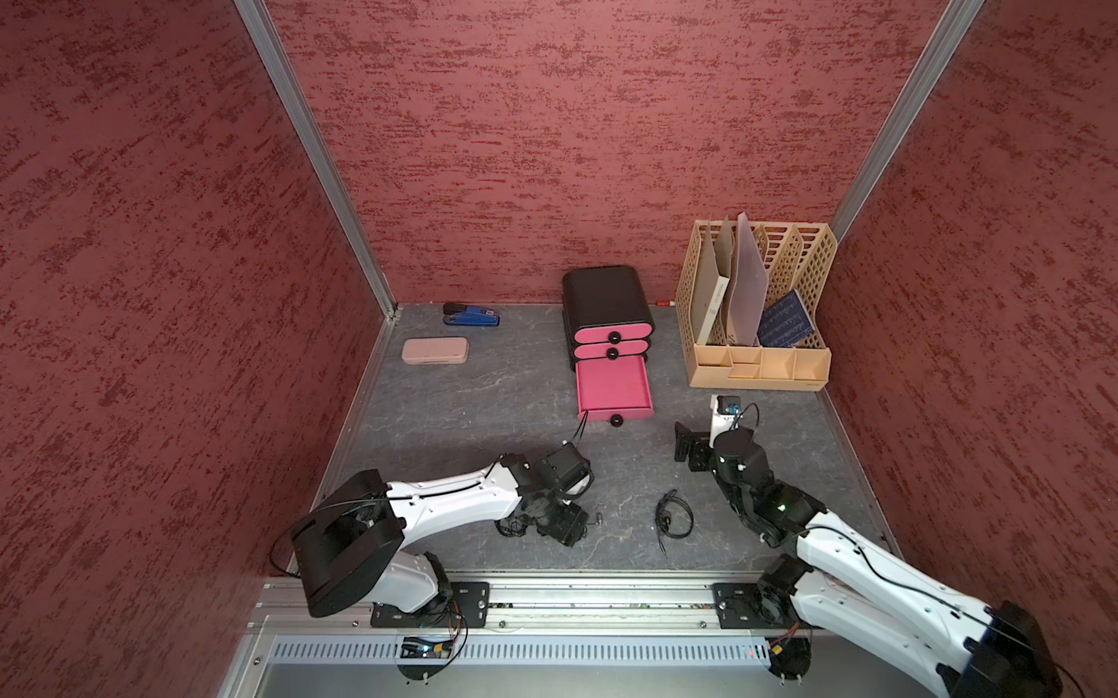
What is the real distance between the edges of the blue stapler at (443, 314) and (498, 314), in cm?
15.3
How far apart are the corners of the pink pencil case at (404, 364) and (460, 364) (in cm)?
14.8
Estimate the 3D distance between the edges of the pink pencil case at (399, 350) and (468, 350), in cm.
18.0
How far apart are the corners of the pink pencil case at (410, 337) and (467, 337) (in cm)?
15.0
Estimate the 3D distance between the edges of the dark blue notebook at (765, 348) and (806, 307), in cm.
13.2
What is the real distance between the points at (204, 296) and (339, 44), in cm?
50.7
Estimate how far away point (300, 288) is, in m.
0.866
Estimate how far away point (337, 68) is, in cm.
79.4
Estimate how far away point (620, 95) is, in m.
0.821
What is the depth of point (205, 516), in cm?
64.7
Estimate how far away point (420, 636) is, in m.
0.738
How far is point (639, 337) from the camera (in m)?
0.987
